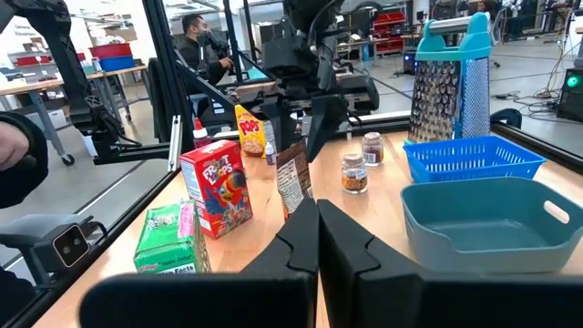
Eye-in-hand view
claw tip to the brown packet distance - 10.0 in.
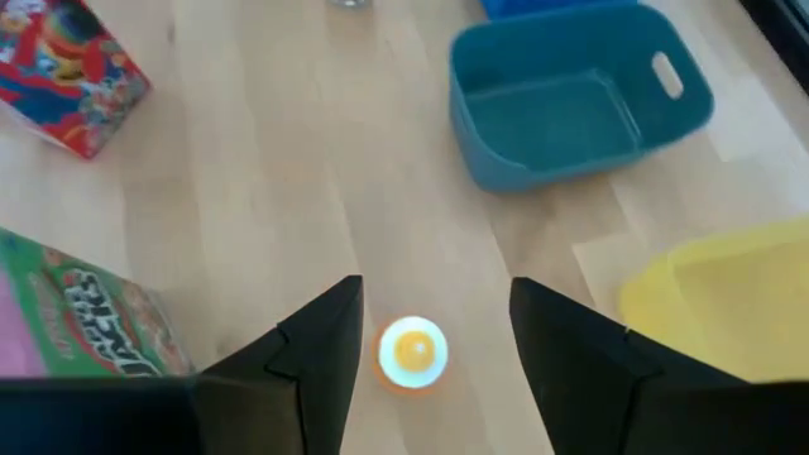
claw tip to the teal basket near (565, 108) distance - 10.1 in.
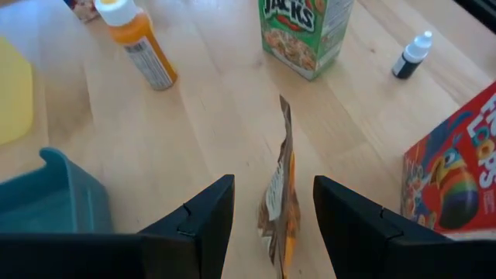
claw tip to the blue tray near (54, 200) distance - 8.7 in.
